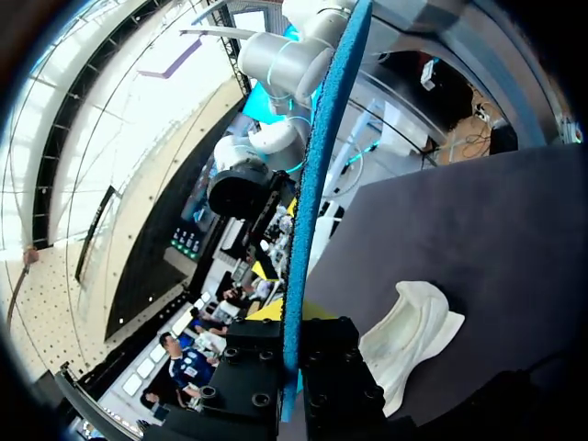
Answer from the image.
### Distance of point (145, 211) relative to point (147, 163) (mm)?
1421 mm.

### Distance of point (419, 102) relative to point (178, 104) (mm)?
5214 mm.

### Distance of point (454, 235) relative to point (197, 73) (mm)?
5651 mm.

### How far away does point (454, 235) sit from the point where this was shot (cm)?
27.7 cm.

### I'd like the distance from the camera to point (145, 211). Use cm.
447.0 cm.

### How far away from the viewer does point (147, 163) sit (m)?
3.986 m.

